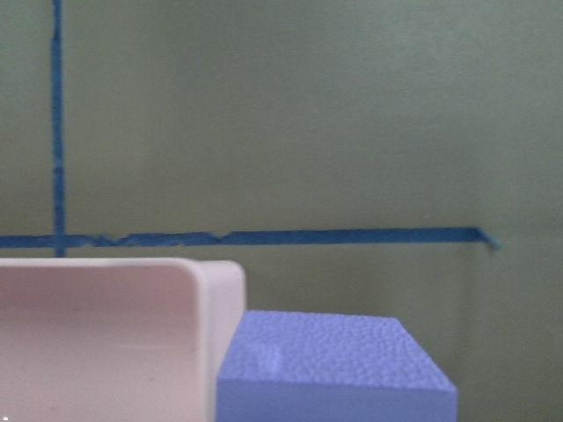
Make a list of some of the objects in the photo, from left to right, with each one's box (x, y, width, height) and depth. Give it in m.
1. blue tape strip: [0, 227, 501, 23]; 0.271 m
2. pink plastic bin: [0, 258, 245, 164]; 0.309 m
3. blue tape strip: [51, 0, 15, 257]; 0.329 m
4. blue foam block: [216, 311, 241, 111]; 0.103 m

